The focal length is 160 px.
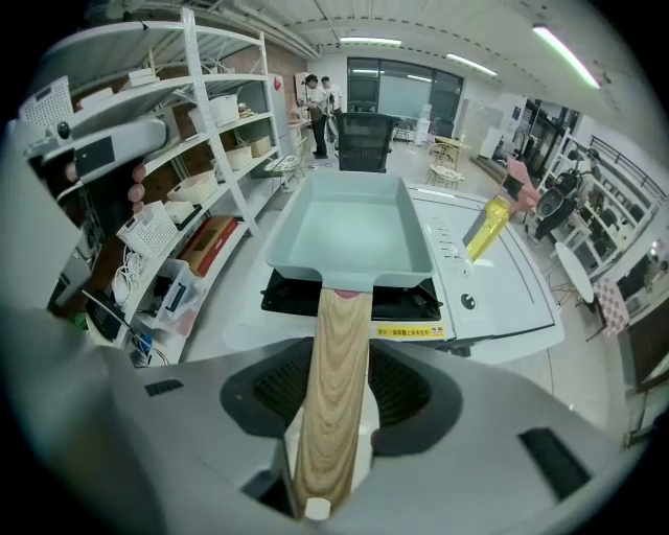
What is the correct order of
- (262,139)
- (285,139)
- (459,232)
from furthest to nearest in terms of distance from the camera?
(285,139)
(262,139)
(459,232)

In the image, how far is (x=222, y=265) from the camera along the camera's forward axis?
3.624 feet

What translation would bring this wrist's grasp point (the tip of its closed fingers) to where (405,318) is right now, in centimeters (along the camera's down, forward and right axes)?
(0.9, 6.0, 8.3)

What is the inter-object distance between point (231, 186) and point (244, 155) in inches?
14.46

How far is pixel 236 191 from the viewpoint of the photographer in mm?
1195

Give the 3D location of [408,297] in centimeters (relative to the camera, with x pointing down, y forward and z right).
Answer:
(4.1, 18.0, 8.5)

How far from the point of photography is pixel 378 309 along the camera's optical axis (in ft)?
0.577

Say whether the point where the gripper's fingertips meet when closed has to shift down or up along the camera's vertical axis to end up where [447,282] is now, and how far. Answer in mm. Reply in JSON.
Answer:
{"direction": "up", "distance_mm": 28}

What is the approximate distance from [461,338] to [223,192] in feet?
5.029

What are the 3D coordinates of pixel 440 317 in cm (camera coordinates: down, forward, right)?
(6.3, 16.1, 12.0)

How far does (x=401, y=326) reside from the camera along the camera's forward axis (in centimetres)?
16.1

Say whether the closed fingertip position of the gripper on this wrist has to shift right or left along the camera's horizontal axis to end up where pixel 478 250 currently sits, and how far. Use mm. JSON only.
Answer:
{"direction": "right", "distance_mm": 307}

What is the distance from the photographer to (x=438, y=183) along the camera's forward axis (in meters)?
2.240

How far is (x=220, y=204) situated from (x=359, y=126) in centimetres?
172.0

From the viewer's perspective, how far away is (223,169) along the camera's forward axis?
0.984 meters

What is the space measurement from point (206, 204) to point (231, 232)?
0.432 metres

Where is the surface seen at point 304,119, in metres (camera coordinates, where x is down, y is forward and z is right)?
(-3.212, 2.755, -0.746)

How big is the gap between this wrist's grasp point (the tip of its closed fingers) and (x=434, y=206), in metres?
0.525

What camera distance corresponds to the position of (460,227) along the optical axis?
1.275 feet

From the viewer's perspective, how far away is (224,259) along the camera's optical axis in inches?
44.54

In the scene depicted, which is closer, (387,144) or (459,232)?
(459,232)

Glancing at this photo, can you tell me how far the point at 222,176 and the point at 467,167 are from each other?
4925 millimetres

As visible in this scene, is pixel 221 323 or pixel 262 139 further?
pixel 262 139

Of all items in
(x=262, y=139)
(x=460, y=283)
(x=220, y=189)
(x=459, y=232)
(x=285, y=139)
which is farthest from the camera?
(x=285, y=139)

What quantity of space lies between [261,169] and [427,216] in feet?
8.013

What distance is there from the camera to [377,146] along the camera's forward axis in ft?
4.102

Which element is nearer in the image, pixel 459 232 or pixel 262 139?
pixel 459 232
